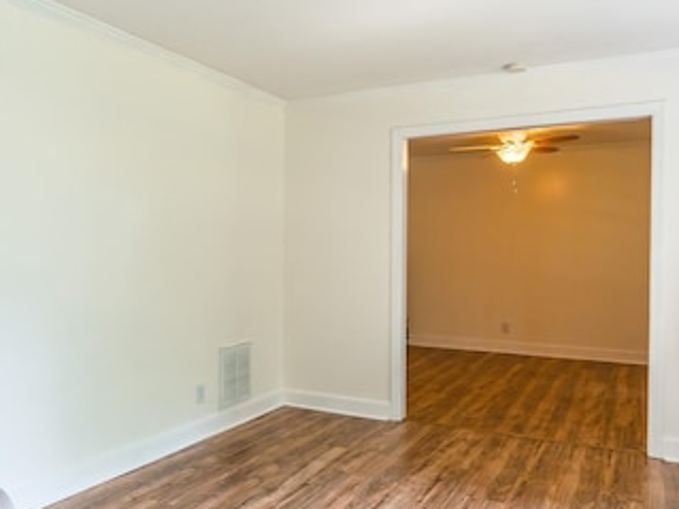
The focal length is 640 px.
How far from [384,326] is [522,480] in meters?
1.57

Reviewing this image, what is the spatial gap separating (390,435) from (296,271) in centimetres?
150

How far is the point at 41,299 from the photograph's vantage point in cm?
301

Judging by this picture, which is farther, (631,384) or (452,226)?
(452,226)

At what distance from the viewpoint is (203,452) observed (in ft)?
13.0

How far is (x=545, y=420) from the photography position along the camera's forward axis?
509 cm

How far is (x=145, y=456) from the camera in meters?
3.69

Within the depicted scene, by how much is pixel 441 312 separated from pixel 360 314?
3664 mm

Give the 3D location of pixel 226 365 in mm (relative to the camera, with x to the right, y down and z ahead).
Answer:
(-817, 792, 4504)

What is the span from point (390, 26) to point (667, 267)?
2264 millimetres

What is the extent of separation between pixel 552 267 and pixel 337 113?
3940mm

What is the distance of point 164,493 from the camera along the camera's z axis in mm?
3271

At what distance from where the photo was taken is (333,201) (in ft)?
16.9

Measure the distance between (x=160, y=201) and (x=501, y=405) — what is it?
3326 mm

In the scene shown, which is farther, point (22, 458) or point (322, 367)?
point (322, 367)

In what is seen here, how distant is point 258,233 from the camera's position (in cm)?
493

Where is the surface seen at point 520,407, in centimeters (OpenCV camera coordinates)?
(143, 125, 547)

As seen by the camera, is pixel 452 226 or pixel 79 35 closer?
pixel 79 35

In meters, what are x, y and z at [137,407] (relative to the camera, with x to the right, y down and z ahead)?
(-1.21, 0.91, 3.66)

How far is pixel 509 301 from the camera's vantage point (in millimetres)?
8161

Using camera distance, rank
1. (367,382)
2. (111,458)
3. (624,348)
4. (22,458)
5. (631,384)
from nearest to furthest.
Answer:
(22,458)
(111,458)
(367,382)
(631,384)
(624,348)

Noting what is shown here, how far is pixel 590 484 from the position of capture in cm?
374

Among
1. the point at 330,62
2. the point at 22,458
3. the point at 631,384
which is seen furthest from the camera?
the point at 631,384
